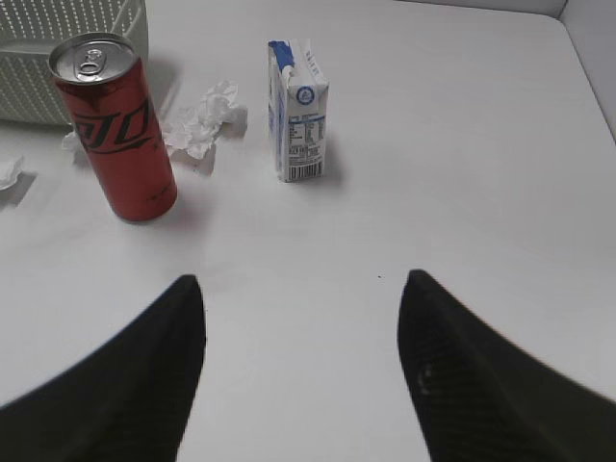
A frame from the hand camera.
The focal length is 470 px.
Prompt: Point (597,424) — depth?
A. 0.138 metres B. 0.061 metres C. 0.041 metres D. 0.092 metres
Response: B

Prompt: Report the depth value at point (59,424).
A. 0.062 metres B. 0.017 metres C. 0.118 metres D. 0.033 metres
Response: A

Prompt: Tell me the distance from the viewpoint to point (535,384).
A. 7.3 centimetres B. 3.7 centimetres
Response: A

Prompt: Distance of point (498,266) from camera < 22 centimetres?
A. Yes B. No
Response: B

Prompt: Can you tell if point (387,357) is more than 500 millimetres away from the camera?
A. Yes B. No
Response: B

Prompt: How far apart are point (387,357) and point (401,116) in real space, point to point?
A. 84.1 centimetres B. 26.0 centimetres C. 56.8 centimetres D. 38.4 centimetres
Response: B

